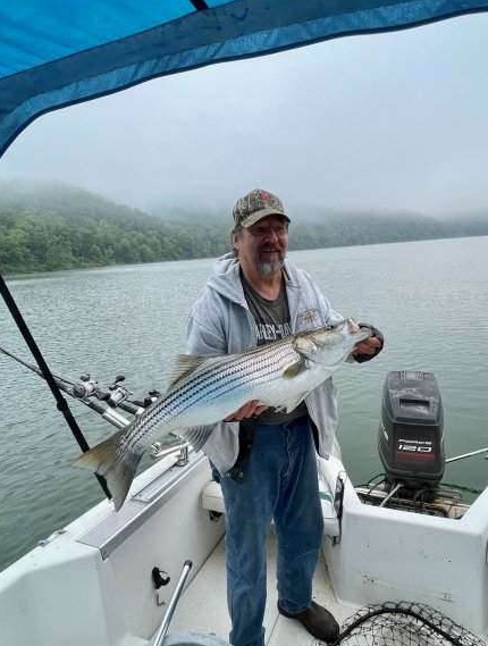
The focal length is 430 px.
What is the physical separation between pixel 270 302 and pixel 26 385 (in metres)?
12.2

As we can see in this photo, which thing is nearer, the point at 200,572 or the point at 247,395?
the point at 247,395

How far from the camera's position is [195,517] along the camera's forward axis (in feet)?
11.6

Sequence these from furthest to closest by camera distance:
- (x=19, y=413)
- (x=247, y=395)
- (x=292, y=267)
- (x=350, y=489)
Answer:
1. (x=19, y=413)
2. (x=350, y=489)
3. (x=292, y=267)
4. (x=247, y=395)

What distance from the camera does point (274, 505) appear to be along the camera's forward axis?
8.24 ft

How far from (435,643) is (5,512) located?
6.89 m

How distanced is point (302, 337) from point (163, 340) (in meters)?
15.0

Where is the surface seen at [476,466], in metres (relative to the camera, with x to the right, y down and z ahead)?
(3.95, 2.42, 7.44)

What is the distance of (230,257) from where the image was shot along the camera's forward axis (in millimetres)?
2703

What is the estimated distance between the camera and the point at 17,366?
14.5 meters

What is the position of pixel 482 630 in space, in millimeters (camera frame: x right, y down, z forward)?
(1522, 1957, 2819)

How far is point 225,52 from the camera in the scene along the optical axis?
6.49ft

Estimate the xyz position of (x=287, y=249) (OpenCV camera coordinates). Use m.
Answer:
(0.26, -0.44, 2.55)

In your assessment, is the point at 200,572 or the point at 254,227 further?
the point at 200,572

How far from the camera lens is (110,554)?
8.43 feet

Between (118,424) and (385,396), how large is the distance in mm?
2472

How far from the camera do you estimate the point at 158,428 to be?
225cm

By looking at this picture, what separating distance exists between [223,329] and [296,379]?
51cm

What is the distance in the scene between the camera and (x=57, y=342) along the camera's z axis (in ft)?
55.4

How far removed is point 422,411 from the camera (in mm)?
3753

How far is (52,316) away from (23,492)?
15.7m

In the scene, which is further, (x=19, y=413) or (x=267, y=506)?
(x=19, y=413)

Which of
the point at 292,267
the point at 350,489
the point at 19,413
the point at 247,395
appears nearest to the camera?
the point at 247,395
